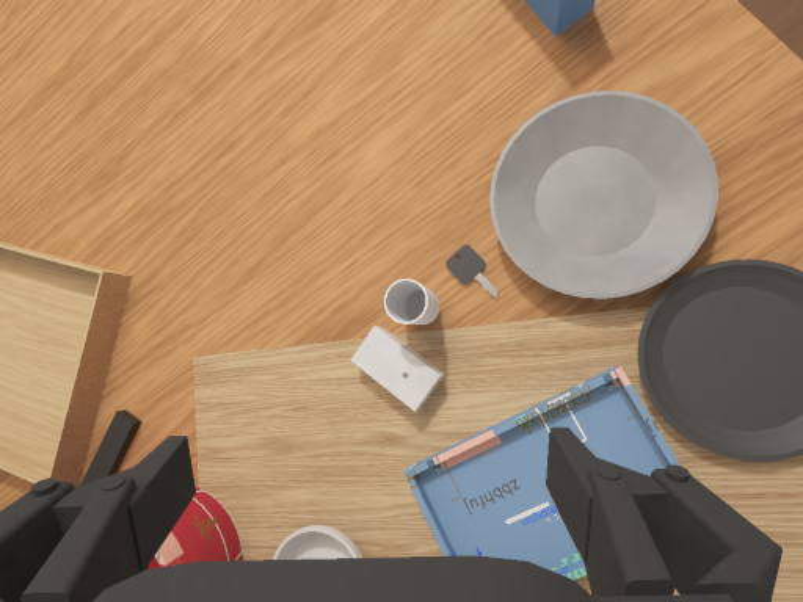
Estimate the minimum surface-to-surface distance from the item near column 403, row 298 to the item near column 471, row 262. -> 0.021 metres
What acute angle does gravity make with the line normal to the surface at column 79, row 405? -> 90 deg
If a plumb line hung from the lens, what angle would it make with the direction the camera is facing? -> 15 deg
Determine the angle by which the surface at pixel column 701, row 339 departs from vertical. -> 90 deg
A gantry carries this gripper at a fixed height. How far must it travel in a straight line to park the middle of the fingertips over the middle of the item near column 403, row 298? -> 0.071 metres
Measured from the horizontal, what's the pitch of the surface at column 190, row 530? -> 82 deg
